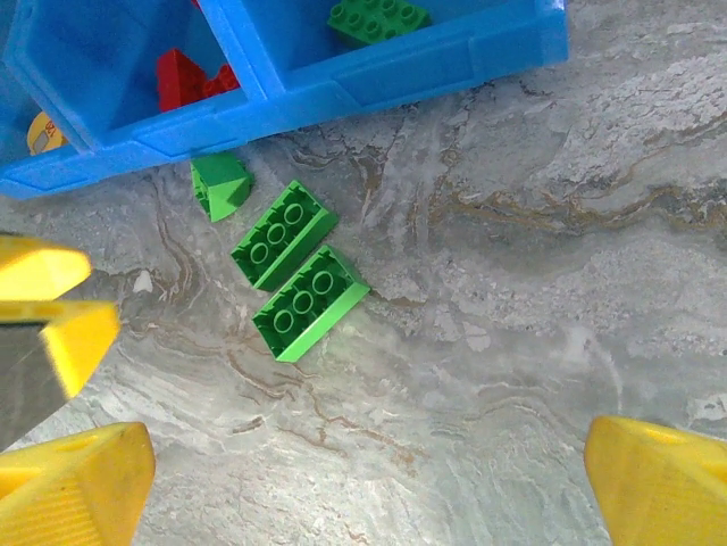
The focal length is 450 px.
To guard the green brick at pixel (324, 290) against a sideways collision with the red lego at pixel (180, 79), on which side of the green brick at pixel (324, 290) should a bumper go, left or right? Answer: left
Suppose this photo were printed on window glass so it reads correctly from indoors. Seen from indoors, is the green brick at pixel (324, 290) to the right or left of the red lego at pixel (180, 79)? Answer: right
Measuring in pixels up from the bottom edge of the photo, is the red lego at pixel (180, 79) at a lesser height than the green lego at pixel (223, 182)? Answer: no
